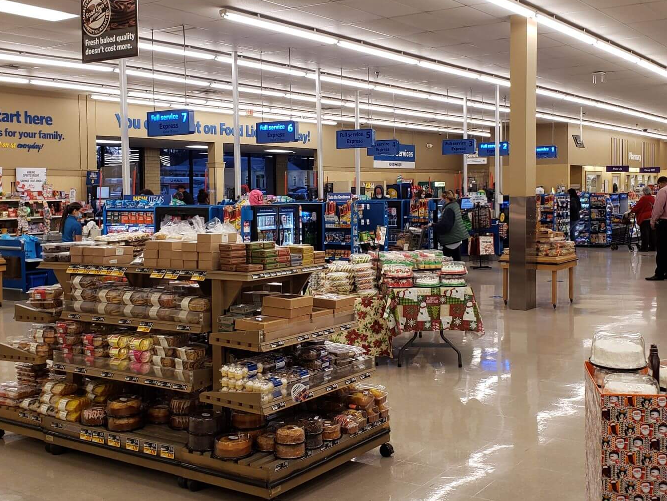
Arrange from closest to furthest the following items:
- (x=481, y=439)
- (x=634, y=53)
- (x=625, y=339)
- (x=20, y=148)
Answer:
1. (x=625, y=339)
2. (x=481, y=439)
3. (x=634, y=53)
4. (x=20, y=148)

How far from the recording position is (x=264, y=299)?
444 centimetres

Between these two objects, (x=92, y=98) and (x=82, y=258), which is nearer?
(x=82, y=258)

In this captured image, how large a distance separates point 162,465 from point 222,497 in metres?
0.45

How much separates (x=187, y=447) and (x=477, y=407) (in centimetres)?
246

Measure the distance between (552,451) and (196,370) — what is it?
2.35m

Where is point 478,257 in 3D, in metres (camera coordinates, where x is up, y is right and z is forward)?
(-0.16, 3.19, 16.30)

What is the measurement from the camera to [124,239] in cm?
562

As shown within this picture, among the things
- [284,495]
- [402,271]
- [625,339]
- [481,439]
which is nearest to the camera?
[625,339]

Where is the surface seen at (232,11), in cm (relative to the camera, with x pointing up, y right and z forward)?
(322, -135, 1003)

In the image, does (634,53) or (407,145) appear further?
(407,145)

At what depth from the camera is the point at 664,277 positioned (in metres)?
13.5

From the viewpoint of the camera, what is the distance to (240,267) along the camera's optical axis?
4379 mm

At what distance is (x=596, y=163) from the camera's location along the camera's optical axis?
2836 cm

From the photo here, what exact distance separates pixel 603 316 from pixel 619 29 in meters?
4.64

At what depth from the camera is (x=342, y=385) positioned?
4.63 metres

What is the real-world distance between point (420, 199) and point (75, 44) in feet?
26.8

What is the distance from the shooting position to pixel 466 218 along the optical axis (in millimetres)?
15946

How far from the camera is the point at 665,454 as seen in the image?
304cm

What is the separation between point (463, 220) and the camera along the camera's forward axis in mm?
14013

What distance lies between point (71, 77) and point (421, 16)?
836 cm

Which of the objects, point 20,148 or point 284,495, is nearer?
point 284,495

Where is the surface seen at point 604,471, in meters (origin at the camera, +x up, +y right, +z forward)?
(-0.92, 1.13, 3.08)
